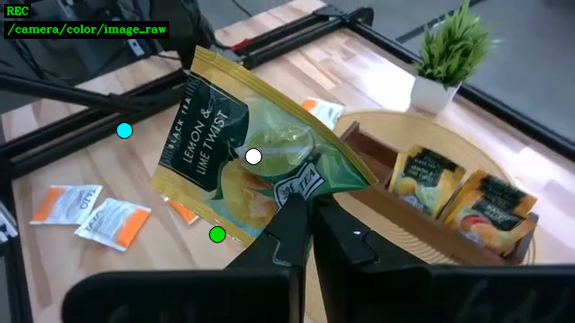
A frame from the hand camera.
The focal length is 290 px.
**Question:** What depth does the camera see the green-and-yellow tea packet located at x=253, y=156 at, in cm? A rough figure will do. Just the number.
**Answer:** 11

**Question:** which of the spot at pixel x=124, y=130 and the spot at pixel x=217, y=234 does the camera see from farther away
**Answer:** spot at pixel x=124, y=130

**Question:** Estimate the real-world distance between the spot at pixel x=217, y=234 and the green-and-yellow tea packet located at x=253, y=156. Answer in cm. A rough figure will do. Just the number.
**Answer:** 31

